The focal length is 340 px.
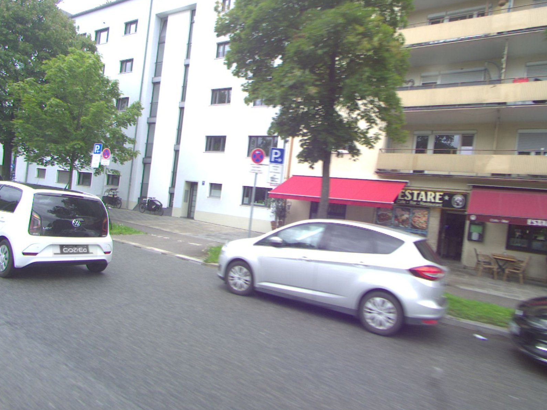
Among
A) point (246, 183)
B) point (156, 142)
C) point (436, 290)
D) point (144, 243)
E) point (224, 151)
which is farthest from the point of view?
point (156, 142)

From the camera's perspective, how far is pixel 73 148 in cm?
1480

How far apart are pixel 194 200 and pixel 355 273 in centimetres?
1912

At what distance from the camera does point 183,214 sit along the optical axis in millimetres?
22734

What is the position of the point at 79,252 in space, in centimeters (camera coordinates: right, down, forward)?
(-309, 73, 555)

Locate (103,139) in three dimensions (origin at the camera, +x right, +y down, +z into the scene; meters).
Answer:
(-7.55, -2.79, 15.57)

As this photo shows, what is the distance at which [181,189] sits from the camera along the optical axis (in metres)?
22.8

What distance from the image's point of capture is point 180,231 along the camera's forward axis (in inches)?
634

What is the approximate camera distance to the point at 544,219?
10.6 m

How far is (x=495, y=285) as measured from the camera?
10.2 m

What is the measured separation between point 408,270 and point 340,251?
111cm

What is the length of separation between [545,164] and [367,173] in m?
6.80

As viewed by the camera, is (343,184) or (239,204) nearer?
(343,184)

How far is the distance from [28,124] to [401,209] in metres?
16.7

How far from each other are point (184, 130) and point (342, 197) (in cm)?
1315

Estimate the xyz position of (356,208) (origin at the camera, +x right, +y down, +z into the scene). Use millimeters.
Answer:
(4008, 146, 16315)

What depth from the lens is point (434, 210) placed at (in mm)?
14722

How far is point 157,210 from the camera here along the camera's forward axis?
2298 centimetres

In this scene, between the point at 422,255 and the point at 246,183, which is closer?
the point at 422,255

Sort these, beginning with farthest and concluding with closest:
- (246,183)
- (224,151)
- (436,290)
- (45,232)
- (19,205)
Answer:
(224,151) > (246,183) > (19,205) > (45,232) > (436,290)

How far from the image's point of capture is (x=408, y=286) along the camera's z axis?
485 centimetres

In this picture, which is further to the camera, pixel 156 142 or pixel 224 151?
pixel 156 142

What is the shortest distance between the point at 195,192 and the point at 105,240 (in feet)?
56.9
